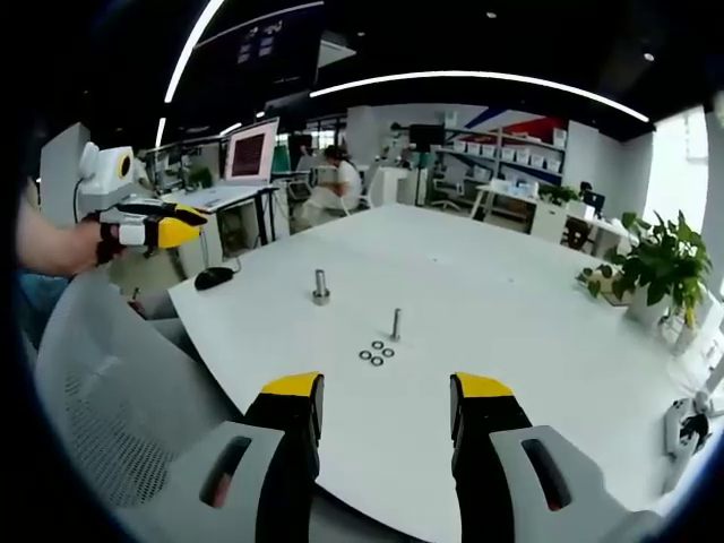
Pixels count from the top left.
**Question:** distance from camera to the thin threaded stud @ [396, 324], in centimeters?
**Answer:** 35.8 cm.

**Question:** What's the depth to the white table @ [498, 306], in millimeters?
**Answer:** 461 mm.

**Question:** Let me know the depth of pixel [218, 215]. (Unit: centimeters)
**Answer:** 174.2 cm.

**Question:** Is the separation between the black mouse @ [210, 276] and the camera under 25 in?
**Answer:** Yes.

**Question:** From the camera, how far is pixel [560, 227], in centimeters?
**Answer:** 212.9 cm.

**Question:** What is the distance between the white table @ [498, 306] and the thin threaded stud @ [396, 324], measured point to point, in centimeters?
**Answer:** 24.9 cm.

